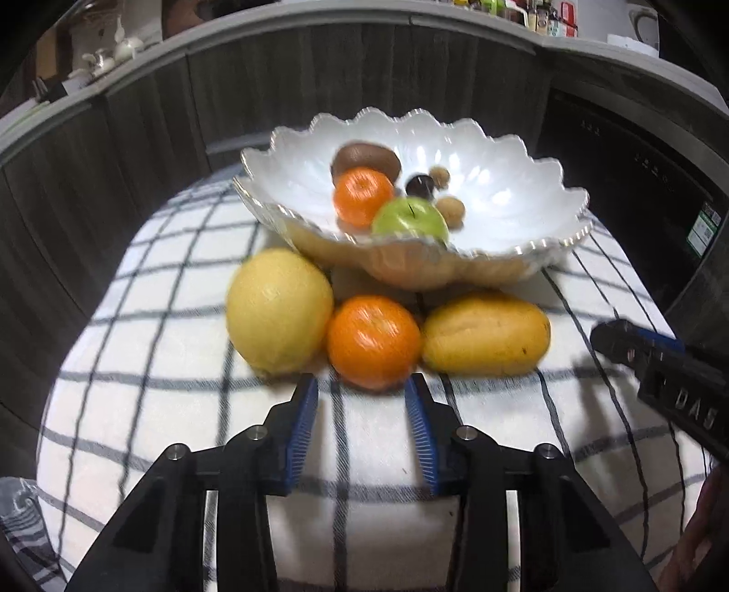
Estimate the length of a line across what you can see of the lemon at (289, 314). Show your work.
True size ≈ 5.0 cm
Opposite edges: (225, 316), (333, 313)
Apparent size = sqrt((333 - 225)^2 + (316 - 313)^2) = 108 px
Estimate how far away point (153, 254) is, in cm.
21.6
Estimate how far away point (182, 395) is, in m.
0.131
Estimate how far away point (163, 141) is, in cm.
58.7
